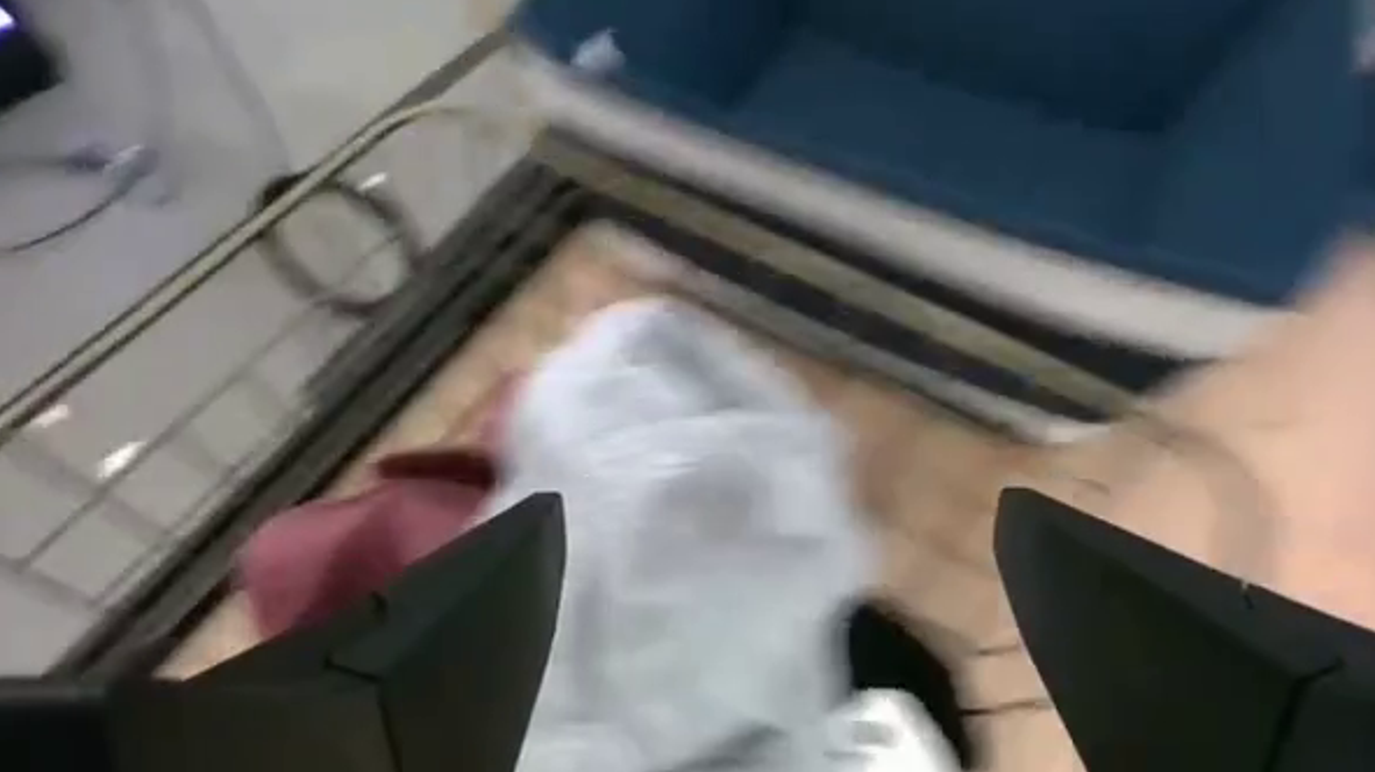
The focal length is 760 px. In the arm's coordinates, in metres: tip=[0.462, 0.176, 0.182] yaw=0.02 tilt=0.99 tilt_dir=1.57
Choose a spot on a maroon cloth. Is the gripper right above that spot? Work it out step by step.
Maroon cloth: pixel (366, 538)
Where the gripper would land: (749, 653)
Gap right in the picture ≈ -0.093 m
Gap up in the picture ≈ 0.031 m
Picture right, in the arm's axes = (cos(yaw), sin(yaw)) = (cos(0.02), sin(0.02)) = (1.000, 0.020)
Picture up, in the arm's axes = (-sin(yaw), cos(yaw)) = (-0.020, 1.000)
Move = gap right × picture right + gap up × picture up = -0.093 × (1.000, 0.020) + 0.031 × (-0.020, 1.000) = (-0.094, 0.029) m
Goal = tip + move = (0.462, 0.176) + (-0.094, 0.029) = (0.368, 0.205) m
Distance to move = √((-0.094)² + 0.029²) = 0.098 m
Lined up (within 0.02 m)? 0.098 ≥ 0.02, so no
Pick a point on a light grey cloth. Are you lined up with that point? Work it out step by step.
Light grey cloth: pixel (701, 470)
Where the gripper would land: (749, 653)
Gap right in the picture ≈ -0.010 m
Gap up in the picture ≈ 0.032 m
Picture right, in the arm's axes = (cos(yaw), sin(yaw)) = (cos(0.02), sin(0.02)) = (1.000, 0.020)
Picture up, in the arm's axes = (-sin(yaw), cos(yaw)) = (-0.020, 1.000)
Move = gap right × picture right + gap up × picture up = -0.010 × (1.000, 0.020) + 0.032 × (-0.020, 1.000) = (-0.011, 0.032) m
Goal = tip + move = (0.462, 0.176) + (-0.011, 0.032) = (0.451, 0.208) m
Distance to move = √((-0.011)² + 0.032²) = 0.034 m
Lined up (within 0.02 m)? 0.034 ≥ 0.02, so no
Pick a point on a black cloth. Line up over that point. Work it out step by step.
Black cloth: pixel (901, 654)
Where the gripper would land: (749, 653)
Gap right in the picture ≈ 0.063 m
Gap up in the picture ≈ 0.033 m
Picture right, in the arm's axes = (cos(yaw), sin(yaw)) = (cos(0.02), sin(0.02)) = (1.000, 0.020)
Picture up, in the arm's axes = (-sin(yaw), cos(yaw)) = (-0.020, 1.000)
Move = gap right × picture right + gap up × picture up = 0.063 × (1.000, 0.020) + 0.033 × (-0.020, 1.000) = (0.062, 0.034) m
Goal = tip + move = (0.462, 0.176) + (0.062, 0.034) = (0.524, 0.210) m
Distance to move = √(0.062² + 0.034²) = 0.071 m
Lined up before the move (within 0.02 m)? 0.071 ≥ 0.02, so no
